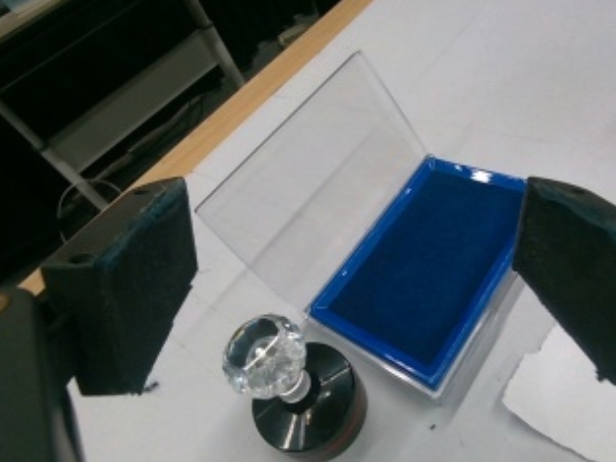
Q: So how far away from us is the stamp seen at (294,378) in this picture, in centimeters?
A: About 16.6cm.
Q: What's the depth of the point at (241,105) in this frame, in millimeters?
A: The depth is 504mm.
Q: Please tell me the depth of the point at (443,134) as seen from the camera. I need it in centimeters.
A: The depth is 31.5cm.
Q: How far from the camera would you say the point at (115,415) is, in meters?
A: About 0.265m.
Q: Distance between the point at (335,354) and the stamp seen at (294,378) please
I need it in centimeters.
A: ~4.6cm
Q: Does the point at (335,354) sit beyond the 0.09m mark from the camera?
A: Yes
